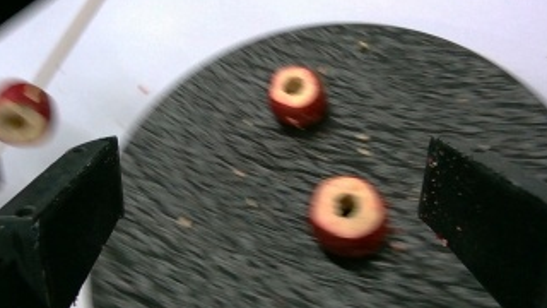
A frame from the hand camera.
Query: Do you know how wide the red cored fruit slice @ (347,214) is (metres)? Round it.
Result: 0.03 m
Query: What depth would a depth sensor at the camera report for the red cored fruit slice @ (347,214) (metres)? Round it.
Result: 0.15 m
